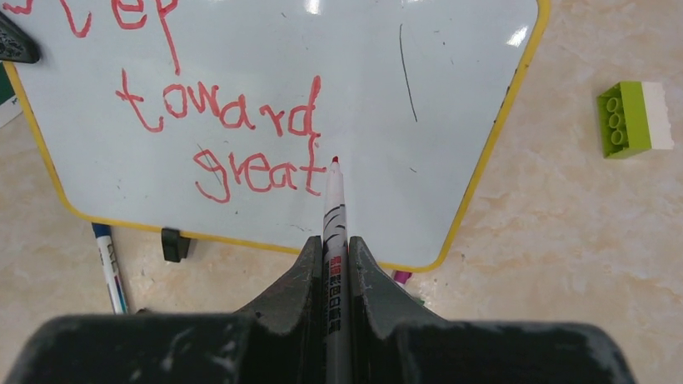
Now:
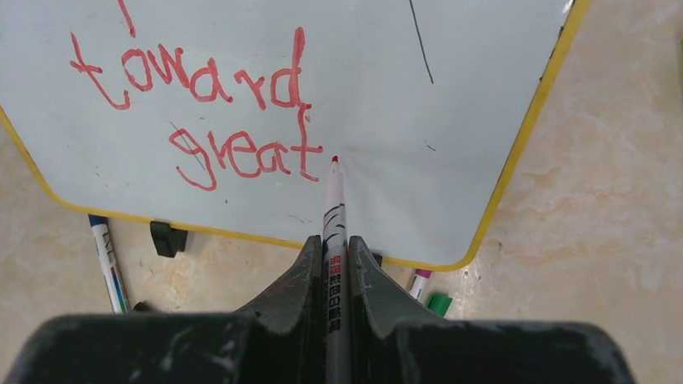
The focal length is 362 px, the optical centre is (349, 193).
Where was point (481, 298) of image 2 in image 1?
[448, 301]
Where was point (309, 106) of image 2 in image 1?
[318, 135]
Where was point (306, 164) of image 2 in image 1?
[311, 181]
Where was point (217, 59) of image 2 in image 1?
[247, 95]
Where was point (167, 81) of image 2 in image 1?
[201, 110]
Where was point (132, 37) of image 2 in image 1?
[176, 75]
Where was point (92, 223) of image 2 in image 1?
[97, 235]
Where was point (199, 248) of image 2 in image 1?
[199, 259]
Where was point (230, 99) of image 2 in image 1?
[253, 127]
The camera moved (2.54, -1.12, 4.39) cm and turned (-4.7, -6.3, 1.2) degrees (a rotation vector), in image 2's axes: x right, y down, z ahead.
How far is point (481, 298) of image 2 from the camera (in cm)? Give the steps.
In image 1: (448, 301)
Lens distortion: small
Without the rotation = (448, 301) rotated by (4.7, 6.3, -1.2) degrees = (492, 270)
Shift in y = 270 - 298 = -28 px
Pixels from centre = 270 - 193 = 77 px
Depth = (focal length × move down - pixels from centre × move ahead) / shift = (362 × (-1.12) - 77 × 4.39) / (-28) = (-405.44 - 338.03) / (-28) = -743.47 / (-28) = 26.6 cm
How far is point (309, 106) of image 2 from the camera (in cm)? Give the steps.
In image 1: (318, 135)
Lens distortion: small
Without the rotation = (318, 135) rotated by (4.7, 6.3, -1.2) degrees = (356, 105)
Shift in x = 356 - 309 = 47 px
Pixels from centre = 356 - 349 = 7 px
Depth = (focal length × move right - pixels from centre × move ahead) / shift = (362 × 2.54 - 7 × 4.39) / 47 = (919.48 - 30.73) / 47 = 888.75 / 47 = 18.9 cm
